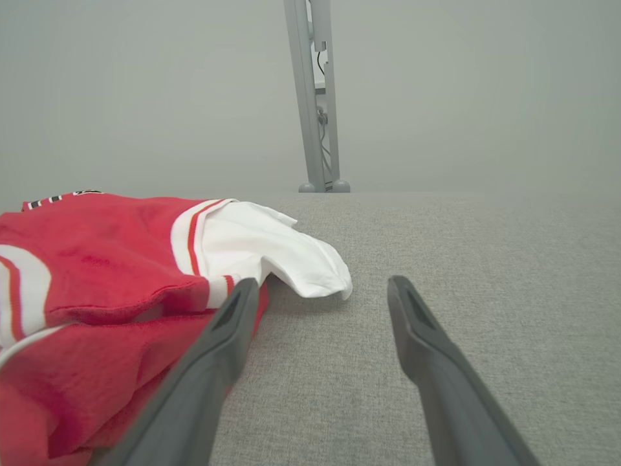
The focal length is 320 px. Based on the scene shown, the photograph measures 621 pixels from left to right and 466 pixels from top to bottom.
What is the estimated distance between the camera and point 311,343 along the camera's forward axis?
0.194 m

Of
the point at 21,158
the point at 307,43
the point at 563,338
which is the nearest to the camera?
the point at 563,338

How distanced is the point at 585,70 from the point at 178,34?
0.698 m

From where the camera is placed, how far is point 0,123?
2.423 ft

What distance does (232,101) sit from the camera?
643 millimetres

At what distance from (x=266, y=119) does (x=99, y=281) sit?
0.572 meters

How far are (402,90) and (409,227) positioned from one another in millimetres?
388

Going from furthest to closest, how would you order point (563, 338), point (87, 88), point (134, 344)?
point (87, 88), point (563, 338), point (134, 344)

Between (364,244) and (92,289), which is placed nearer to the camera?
(92,289)

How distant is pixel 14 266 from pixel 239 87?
1.881ft

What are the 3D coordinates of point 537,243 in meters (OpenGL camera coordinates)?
(0.193, -0.009, -0.263)

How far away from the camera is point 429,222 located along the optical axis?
1.008ft

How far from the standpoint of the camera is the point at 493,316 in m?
0.200

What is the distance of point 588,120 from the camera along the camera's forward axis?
55.4 centimetres

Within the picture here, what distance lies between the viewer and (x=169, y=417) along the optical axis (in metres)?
0.057

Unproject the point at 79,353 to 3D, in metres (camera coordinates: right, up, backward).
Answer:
(-0.085, -0.044, -0.113)

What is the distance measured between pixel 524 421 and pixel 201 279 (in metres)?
0.170

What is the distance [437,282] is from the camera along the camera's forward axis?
0.231 m

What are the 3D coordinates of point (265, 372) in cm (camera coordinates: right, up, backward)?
(-2.6, -8.1, -18.0)

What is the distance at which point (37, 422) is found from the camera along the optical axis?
0.103 meters

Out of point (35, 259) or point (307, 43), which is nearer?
point (35, 259)

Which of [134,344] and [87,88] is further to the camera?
[87,88]
